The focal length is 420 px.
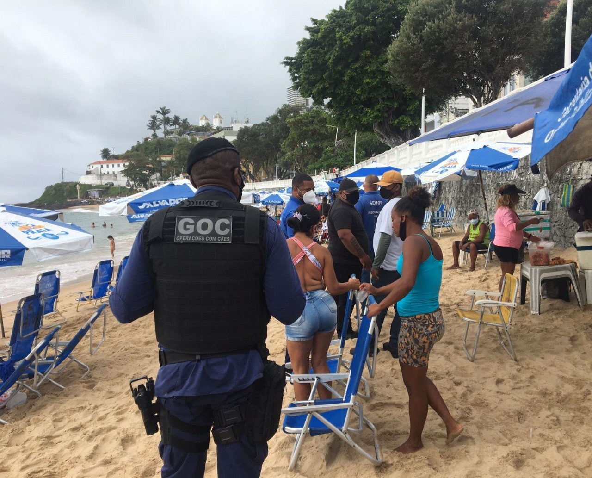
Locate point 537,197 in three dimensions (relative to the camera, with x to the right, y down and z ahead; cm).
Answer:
(504, -86, 871)

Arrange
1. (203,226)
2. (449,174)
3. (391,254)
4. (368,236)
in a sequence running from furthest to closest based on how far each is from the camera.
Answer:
(449,174), (368,236), (391,254), (203,226)

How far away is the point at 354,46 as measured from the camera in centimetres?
2330

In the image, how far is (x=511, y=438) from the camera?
8.95 feet

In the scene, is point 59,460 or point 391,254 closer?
point 59,460

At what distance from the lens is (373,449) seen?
2684mm

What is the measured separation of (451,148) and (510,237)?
9955 millimetres

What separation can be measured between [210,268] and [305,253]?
1.37 m

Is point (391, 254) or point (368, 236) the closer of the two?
point (391, 254)

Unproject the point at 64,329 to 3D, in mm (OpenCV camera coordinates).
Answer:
(-4091, 1602, 7371)

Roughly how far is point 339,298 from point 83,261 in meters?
20.5

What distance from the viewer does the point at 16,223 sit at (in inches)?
211

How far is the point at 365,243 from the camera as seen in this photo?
13.8 ft

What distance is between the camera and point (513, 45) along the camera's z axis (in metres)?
16.4

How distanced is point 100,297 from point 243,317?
8145 mm

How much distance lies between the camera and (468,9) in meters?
16.3

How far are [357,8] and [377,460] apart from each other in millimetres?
25484

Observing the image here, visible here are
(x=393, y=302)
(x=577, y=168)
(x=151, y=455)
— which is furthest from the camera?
(x=577, y=168)

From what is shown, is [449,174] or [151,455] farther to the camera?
[449,174]

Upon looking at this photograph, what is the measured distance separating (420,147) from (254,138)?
4687 centimetres

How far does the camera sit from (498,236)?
16.8 ft

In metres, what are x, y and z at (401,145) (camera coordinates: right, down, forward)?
(4.83, -4.25, 19.08)

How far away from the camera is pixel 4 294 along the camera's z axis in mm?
13625
